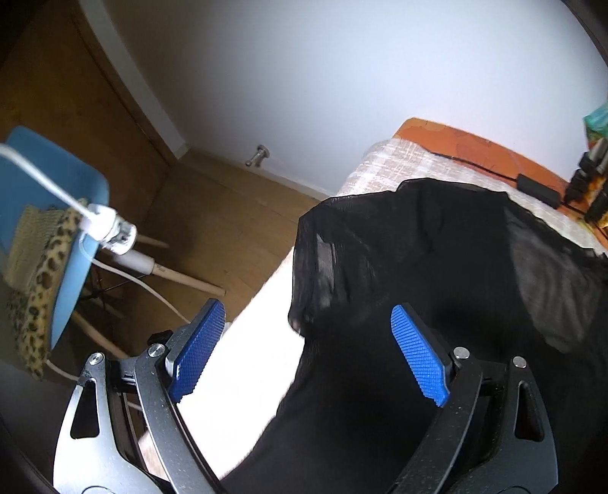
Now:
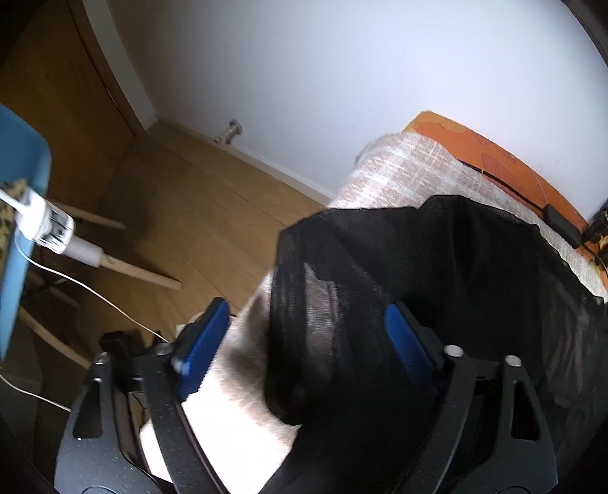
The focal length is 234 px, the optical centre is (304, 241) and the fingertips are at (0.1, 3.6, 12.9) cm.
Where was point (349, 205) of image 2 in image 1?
[345, 195]
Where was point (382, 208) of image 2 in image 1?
[368, 193]
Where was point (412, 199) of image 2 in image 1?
[391, 186]
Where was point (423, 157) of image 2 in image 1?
[402, 155]
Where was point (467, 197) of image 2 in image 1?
[435, 178]
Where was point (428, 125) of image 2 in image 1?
[410, 130]
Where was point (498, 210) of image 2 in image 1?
[463, 184]
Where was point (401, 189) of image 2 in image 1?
[383, 180]
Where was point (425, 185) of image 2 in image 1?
[401, 175]
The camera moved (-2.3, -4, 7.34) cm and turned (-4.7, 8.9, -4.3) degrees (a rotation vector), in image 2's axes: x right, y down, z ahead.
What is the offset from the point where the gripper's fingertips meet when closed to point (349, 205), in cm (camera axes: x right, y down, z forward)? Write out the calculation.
Match in image 1: (345, 195)
Lens distortion: small
Corrected for the turn = (345, 195) rotated by (4.7, -8.9, 4.3) degrees = (313, 177)
Disparity in x = 313 − 349 = -36 px
Pixels from centre = 313 − 304 = 9 px
Depth = (focal length × move right − pixels from centre × move ahead) ÷ disparity = (234 × (-2.3) − 9 × 7.34) ÷ (-36) = (-538.2 − 66.06) ÷ (-36) = -604.26 ÷ (-36) = 16.8 cm
Right of the camera = (x − centre x) × depth ÷ focal length = (349 − 304) × 16.8 ÷ 234 = 3.2 cm
Down from the camera = (y − centre y) × depth ÷ focal length = (205 − 241) × 16.8 ÷ 234 = -2.6 cm
From the fingertips = (right, down, depth) − fingertips = (3.2, -2.6, 16.8) − (0.1, 3.6, 12.9) = (3.1, -6.2, 3.9) cm
Would closing now pinch that exact spot? no
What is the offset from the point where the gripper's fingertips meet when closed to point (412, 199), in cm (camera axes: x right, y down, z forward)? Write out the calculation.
Match in image 1: (391, 186)
Lens distortion: small
Corrected for the turn = (391, 186) rotated by (4.7, -8.9, 4.3) degrees = (357, 174)
Disparity in x = 357 − 412 = -55 px
Pixels from centre = 357 − 304 = 53 px
Depth = (focal length × move right − pixels from centre × move ahead) ÷ disparity = (234 × (-2.3) − 53 × 7.34) ÷ (-55) = (-538.2 − 389.02) ÷ (-55) = -927.22 ÷ (-55) = 16.9 cm
Right of the camera ≈ 8.5 cm
Down from the camera ≈ -3.3 cm
From the fingertips = (right, down, depth) − fingertips = (8.5, -3.3, 16.9) − (0.1, 3.6, 12.9) = (8.4, -6.9, 4.0) cm
Would closing now pinch that exact spot? no
